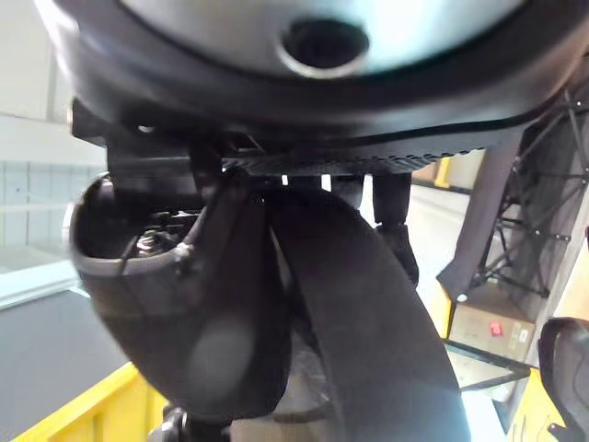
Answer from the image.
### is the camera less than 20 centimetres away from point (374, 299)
yes

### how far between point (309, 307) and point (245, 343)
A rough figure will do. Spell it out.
two centimetres

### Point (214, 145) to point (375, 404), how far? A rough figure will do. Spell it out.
seven centimetres

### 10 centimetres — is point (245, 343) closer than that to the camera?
yes

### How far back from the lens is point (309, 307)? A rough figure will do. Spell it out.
seven centimetres

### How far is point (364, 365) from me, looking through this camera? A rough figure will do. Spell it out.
seven centimetres

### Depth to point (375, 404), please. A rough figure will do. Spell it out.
seven centimetres

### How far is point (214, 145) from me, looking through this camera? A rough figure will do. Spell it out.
six centimetres

